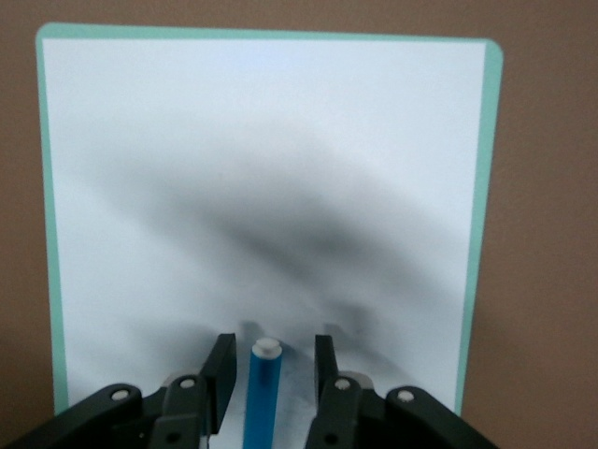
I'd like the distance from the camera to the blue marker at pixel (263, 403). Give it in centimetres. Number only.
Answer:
17.9
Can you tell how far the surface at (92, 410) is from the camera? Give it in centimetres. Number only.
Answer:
10.3
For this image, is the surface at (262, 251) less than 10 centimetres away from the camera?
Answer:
Nope.
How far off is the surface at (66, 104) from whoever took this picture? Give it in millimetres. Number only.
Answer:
179
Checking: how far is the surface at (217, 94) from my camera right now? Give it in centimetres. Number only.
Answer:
17.5
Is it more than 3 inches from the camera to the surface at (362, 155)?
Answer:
Yep.
